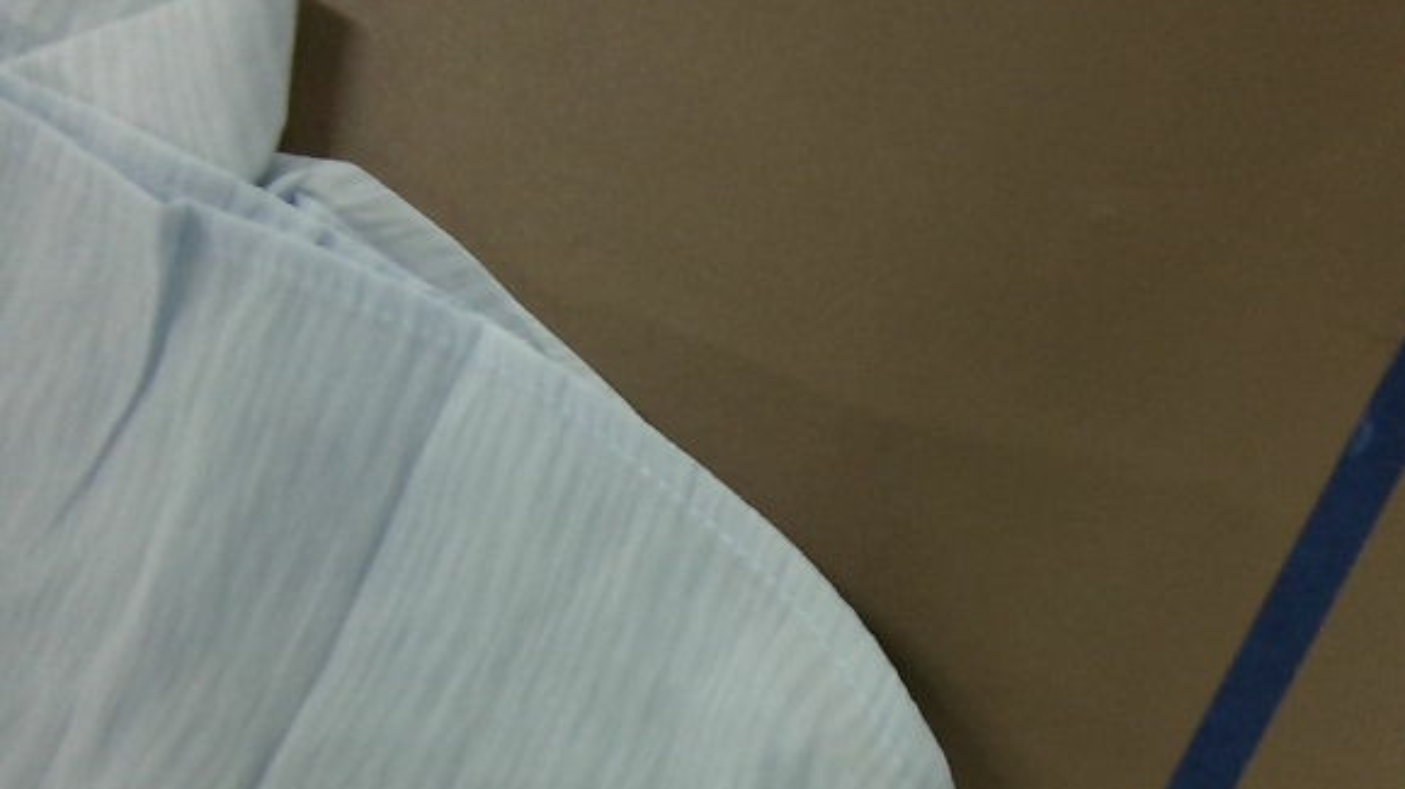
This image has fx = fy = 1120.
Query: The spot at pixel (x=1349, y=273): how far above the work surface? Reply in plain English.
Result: Relative to the work surface, the height of the spot at pixel (x=1349, y=273) is 0.0 cm.
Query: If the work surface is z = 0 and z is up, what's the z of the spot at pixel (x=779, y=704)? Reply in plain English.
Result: Measured up from the work surface, the spot at pixel (x=779, y=704) is at 2.0 cm.
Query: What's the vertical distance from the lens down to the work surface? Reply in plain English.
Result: The lens's height over the work surface is 19.3 cm.
